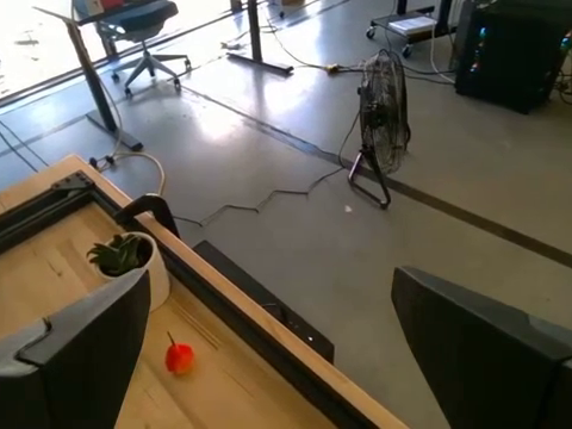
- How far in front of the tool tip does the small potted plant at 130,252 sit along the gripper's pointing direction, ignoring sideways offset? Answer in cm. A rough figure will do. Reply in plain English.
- In the gripper's forward direction, the gap from the tips to the small potted plant at 130,252 measures 32 centimeters.
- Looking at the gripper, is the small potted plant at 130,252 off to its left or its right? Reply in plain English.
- Horizontally, the small potted plant at 130,252 is offset from the gripper to the left.
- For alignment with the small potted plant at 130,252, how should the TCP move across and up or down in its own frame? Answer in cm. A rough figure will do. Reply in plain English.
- In the end effector's frame, pointing the fingers straight at the small potted plant at 130,252 calls for a shift of 14 centimeters left and 15 centimeters down.
